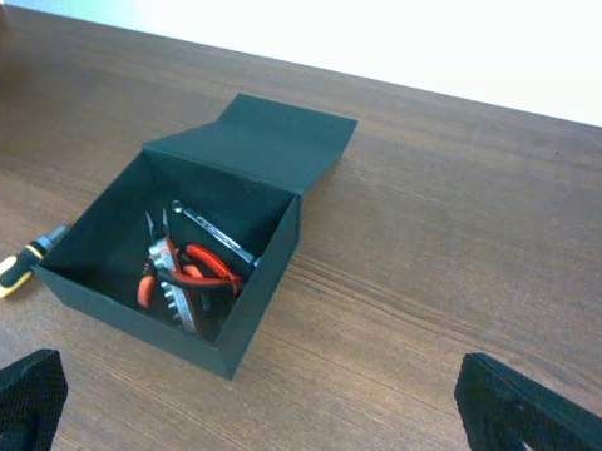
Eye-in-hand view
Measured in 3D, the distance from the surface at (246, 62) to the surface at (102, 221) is 43.8 cm.
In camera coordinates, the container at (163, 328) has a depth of 33.7 cm.
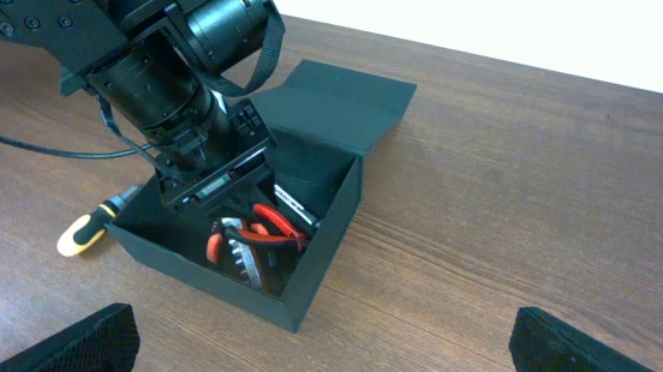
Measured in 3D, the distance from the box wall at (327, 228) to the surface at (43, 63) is 66.6 cm.
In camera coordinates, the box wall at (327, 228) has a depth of 38.9 cm.
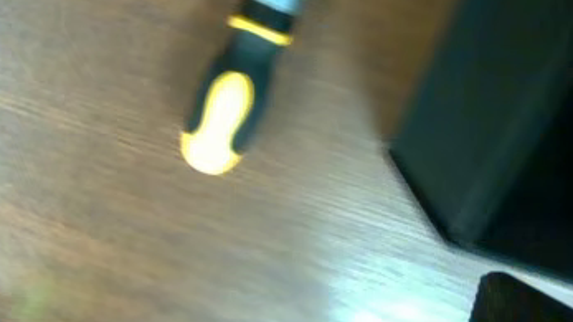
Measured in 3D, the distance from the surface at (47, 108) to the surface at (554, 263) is 21.4 cm.
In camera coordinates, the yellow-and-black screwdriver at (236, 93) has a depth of 21.1 cm.
